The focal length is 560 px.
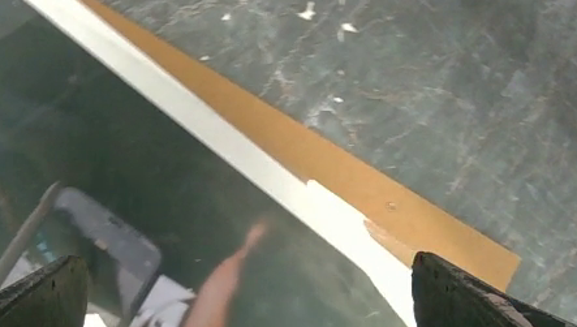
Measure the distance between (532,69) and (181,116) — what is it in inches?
8.53

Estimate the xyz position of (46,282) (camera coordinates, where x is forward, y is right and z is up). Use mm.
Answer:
(115, -51, -25)

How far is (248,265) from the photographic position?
0.297 m

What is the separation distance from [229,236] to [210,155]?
4.4cm

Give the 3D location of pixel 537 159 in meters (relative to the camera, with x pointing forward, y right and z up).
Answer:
(0.352, 0.150, 0.002)

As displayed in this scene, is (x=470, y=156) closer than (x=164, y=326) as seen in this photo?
No

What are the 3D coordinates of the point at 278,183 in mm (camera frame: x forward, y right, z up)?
(307, -6, -11)

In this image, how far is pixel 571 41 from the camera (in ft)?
1.204

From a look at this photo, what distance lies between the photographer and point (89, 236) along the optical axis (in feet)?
0.908

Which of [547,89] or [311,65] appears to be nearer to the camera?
[311,65]

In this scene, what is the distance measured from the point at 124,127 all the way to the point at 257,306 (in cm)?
11.7

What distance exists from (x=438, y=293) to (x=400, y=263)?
0.646ft

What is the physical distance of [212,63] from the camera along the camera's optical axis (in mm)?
306

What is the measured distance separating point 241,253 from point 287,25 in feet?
0.422

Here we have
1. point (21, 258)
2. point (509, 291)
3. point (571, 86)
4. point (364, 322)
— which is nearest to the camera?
point (21, 258)

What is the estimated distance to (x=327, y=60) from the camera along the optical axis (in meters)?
0.323

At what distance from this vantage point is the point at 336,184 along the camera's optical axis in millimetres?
314

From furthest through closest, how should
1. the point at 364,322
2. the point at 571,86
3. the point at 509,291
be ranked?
the point at 571,86
the point at 509,291
the point at 364,322

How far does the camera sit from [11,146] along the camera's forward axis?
27.1 centimetres

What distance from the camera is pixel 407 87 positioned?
13.15 inches

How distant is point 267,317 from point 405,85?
0.505 ft

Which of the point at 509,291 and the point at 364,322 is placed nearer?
the point at 364,322

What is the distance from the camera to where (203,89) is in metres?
0.300
